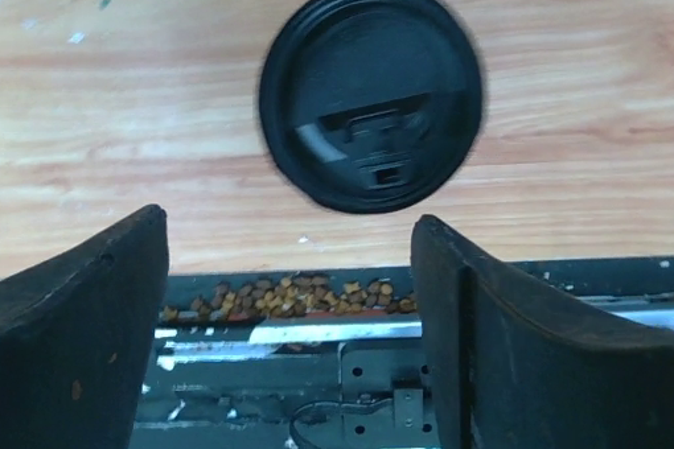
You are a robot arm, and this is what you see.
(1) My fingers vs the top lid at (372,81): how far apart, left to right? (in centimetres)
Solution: 3.1 cm to the right
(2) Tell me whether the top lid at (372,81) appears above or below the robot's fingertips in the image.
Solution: Above
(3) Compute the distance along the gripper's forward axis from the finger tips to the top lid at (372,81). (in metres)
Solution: Roughly 0.089 m
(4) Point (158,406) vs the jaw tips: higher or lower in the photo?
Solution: Lower
